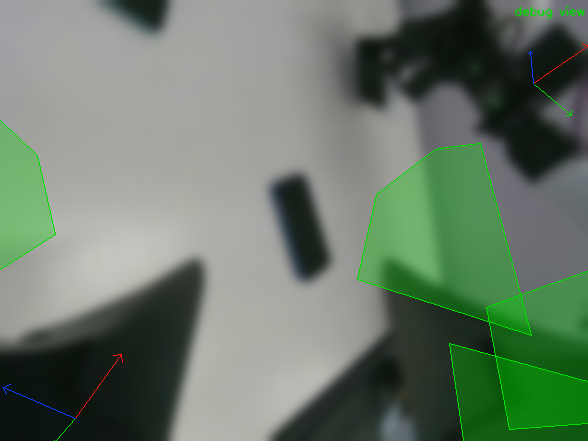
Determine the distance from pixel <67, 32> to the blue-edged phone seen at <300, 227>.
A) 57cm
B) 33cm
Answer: B)
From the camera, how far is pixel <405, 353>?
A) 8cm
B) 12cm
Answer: B)
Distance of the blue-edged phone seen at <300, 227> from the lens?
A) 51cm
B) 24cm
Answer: A)
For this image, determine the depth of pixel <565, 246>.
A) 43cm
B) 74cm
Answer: B)
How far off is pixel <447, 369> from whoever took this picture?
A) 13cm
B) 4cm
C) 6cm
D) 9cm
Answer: D)
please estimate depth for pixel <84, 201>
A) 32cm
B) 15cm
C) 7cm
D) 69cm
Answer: A)
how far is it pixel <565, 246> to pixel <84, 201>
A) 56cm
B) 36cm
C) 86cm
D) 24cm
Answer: C)
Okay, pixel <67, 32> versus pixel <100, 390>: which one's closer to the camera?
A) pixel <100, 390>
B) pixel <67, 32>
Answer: A)
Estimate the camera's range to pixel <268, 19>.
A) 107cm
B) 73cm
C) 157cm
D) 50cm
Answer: D)
